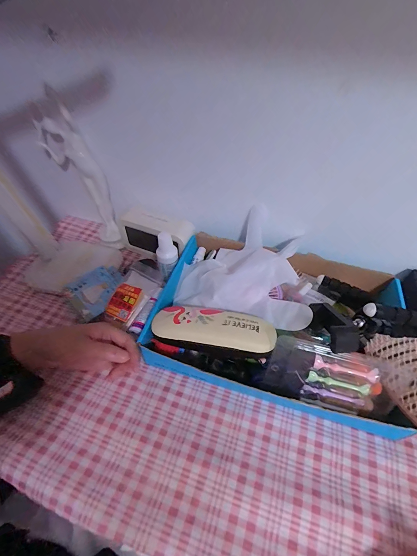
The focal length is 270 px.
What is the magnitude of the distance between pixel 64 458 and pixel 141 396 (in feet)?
0.332

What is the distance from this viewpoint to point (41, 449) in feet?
1.004

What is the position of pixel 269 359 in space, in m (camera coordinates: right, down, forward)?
(0.072, 0.095, 0.318)

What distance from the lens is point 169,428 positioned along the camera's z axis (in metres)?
0.326

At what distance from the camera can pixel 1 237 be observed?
21.50 inches

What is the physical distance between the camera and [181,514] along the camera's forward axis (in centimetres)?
27.2

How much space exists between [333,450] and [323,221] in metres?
0.303

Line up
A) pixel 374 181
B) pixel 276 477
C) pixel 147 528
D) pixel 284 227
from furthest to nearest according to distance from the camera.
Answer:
pixel 284 227, pixel 374 181, pixel 276 477, pixel 147 528

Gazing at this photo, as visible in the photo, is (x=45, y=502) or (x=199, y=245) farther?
(x=199, y=245)

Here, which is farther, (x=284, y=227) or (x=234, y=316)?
(x=284, y=227)

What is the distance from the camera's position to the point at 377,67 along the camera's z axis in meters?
0.275

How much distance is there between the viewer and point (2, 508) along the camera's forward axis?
371 millimetres

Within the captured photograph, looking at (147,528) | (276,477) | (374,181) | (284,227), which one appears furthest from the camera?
(284,227)

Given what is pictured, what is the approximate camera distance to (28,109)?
412 mm

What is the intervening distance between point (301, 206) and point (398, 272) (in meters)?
0.194

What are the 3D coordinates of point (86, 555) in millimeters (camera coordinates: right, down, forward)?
(-171, 389, 381)

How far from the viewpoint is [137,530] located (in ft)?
0.853

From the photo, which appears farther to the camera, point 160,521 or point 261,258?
point 261,258

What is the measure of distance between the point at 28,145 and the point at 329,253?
0.605 metres

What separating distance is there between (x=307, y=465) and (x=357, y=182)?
0.354 meters

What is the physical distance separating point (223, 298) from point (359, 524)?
0.887 ft

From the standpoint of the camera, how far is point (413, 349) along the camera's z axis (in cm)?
32.0

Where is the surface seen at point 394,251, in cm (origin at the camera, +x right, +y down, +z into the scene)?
(28.2, -4.0, 41.2)
